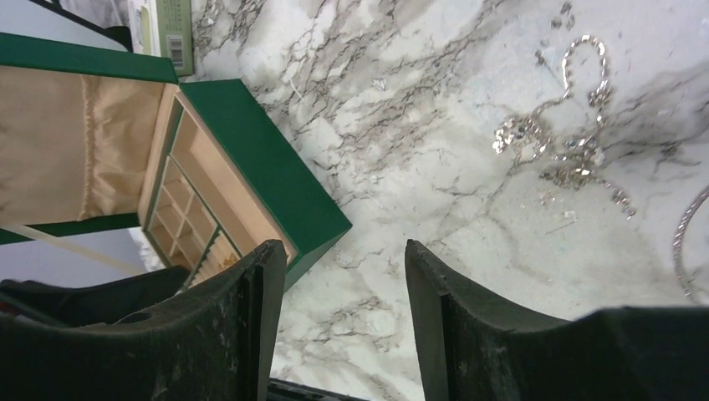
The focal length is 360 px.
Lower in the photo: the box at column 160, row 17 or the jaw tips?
the jaw tips

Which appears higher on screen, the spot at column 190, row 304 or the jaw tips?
the jaw tips

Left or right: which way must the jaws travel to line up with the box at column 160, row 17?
left

